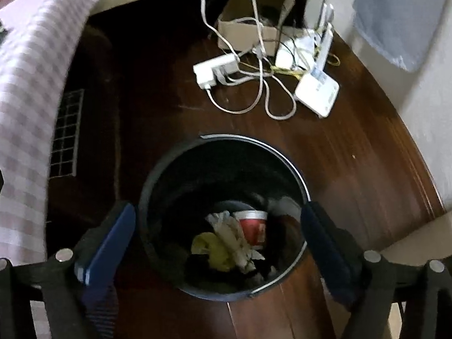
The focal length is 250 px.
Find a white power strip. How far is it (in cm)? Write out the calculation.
Pixel: (210, 67)
Edge pixels: (196, 78), (238, 64)
Apparent span = sqrt((238 - 196)**2 + (78 - 64)**2) = 44 px
True span ~ 13.2 cm
Distance from the camera = focal length * true span / apparent span = 250 * 13.2 / 44 = 75.0 cm
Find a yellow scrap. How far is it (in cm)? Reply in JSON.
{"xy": [210, 247], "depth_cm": 47.6}
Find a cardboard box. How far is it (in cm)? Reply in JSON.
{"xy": [247, 29], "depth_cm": 73.7}
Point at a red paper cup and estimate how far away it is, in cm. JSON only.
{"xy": [253, 224], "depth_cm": 47.9}
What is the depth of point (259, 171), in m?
0.421
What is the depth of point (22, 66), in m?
0.235
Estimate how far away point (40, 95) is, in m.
0.259
